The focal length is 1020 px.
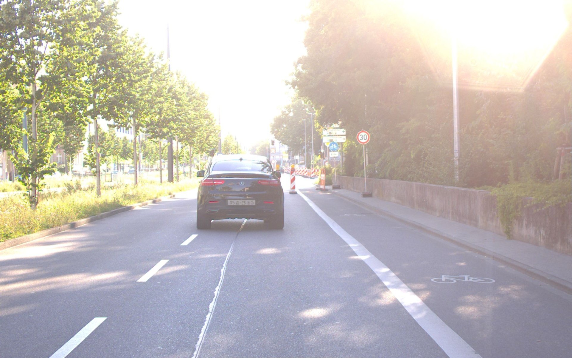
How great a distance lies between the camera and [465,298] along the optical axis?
452 inches

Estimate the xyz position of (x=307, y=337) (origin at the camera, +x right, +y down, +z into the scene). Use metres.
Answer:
(0.21, 1.41, 8.97)

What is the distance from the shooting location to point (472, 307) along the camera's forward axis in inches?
422

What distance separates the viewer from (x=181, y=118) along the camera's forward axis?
5615 cm

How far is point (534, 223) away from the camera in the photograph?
17.5m

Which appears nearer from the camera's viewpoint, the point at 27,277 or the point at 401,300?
the point at 401,300

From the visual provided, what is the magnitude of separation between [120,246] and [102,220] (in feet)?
26.3

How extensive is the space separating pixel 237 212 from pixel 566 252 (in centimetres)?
854

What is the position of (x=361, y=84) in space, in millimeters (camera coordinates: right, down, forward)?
(3806, -4428, 50366)

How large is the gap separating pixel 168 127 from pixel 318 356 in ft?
162

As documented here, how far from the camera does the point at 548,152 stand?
2157cm

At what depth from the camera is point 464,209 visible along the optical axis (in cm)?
2430

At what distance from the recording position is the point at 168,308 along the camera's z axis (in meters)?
10.7

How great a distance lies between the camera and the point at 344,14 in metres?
37.4

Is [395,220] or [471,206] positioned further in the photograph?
[395,220]

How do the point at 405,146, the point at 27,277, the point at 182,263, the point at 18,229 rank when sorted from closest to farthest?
1. the point at 27,277
2. the point at 182,263
3. the point at 18,229
4. the point at 405,146

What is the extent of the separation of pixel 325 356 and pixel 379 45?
38741 mm

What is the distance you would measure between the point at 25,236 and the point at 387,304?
33.5 feet

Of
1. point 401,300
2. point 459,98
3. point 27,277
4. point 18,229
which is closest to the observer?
point 401,300

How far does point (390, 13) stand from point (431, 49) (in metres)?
2.19

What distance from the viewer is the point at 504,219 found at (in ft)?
63.9

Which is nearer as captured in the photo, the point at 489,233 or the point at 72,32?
the point at 489,233

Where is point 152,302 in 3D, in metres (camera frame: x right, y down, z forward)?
(-1.43, 1.37, 11.13)
